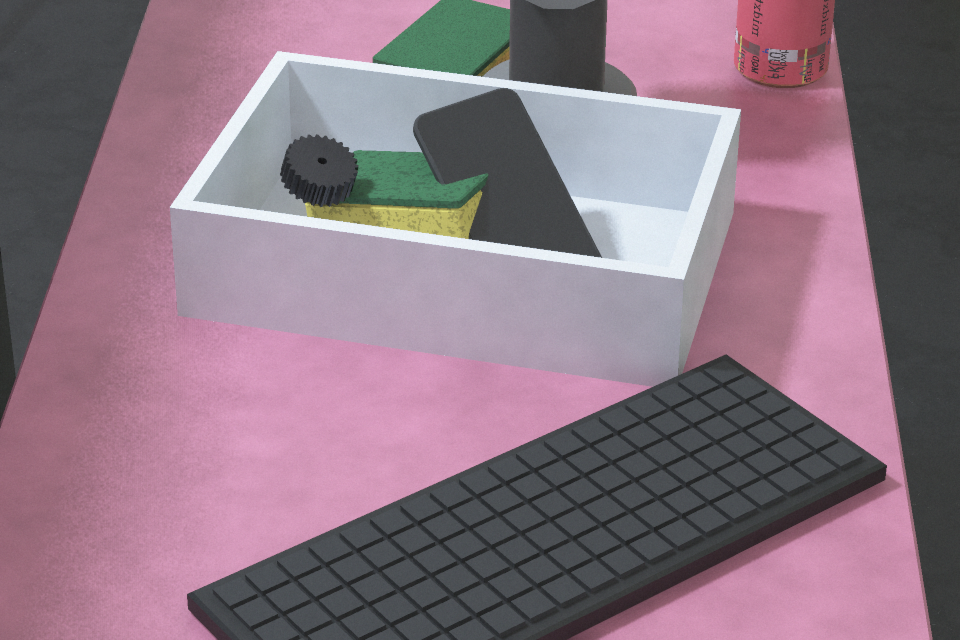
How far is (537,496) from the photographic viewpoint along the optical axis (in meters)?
1.285

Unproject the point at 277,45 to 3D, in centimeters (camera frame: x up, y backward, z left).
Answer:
(19.5, -174.0, 14.4)

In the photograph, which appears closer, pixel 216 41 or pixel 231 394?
pixel 231 394

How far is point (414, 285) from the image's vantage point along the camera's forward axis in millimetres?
1398

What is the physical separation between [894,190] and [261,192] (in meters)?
1.495

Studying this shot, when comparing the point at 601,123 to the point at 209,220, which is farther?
the point at 601,123

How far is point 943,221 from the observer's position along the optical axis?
2.843 m

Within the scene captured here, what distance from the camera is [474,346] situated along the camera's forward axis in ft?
4.629

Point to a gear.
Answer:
(319, 170)

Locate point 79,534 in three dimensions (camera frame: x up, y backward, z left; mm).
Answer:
(-112, -1281, 209)

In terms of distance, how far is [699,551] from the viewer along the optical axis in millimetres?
1251

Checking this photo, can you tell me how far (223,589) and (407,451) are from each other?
0.539 feet

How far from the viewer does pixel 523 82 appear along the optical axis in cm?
153.9

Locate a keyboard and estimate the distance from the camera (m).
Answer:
[559,523], 1.264 m

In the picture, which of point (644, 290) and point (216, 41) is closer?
point (644, 290)

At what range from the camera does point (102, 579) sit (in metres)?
1.251

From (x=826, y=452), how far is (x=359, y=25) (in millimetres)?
598

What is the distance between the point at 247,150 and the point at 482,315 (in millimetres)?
207

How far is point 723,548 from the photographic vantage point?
125.8 centimetres
